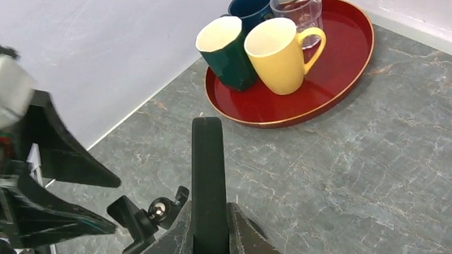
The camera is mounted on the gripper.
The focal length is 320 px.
gripper opening for the yellow mug	11.3cm
distance from the red tray seen at <256, 108> to the yellow mug seen at <272, 44>	11.7cm
depth of the yellow mug	47.1cm
